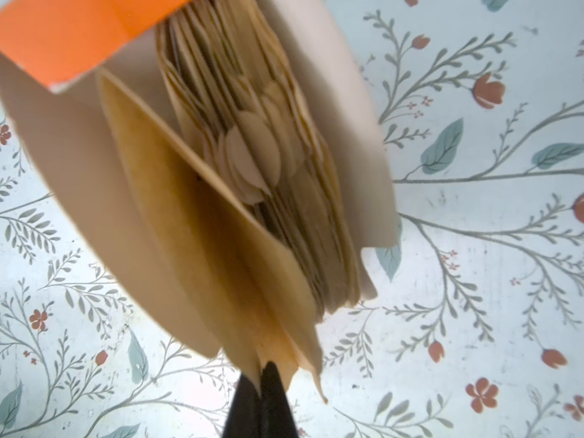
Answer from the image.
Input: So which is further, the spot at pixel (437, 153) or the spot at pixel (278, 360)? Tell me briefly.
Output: The spot at pixel (437, 153) is the farther one.
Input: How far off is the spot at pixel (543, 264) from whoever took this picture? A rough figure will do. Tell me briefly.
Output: About 0.16 meters.
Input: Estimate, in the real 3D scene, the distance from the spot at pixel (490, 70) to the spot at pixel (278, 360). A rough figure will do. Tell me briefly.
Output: Roughly 0.17 meters in a straight line.
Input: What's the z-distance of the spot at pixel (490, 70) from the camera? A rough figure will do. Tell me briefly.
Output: Roughly 0.16 meters from the viewpoint.
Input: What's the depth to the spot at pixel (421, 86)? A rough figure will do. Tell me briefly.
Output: Approximately 0.16 meters.
